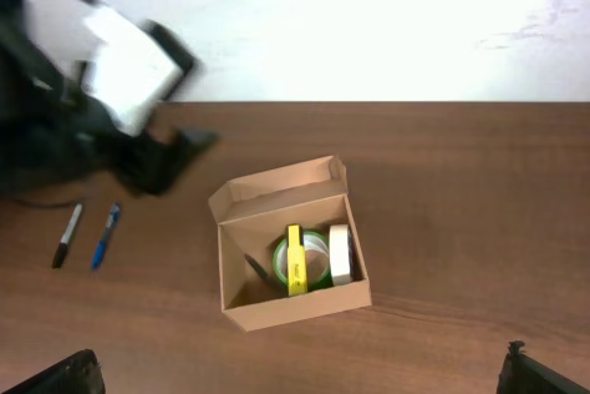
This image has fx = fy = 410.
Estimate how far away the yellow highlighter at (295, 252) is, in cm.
60.0
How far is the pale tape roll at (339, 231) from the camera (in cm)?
56.7
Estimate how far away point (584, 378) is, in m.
0.491
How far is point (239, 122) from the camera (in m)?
0.832
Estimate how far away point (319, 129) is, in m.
0.780
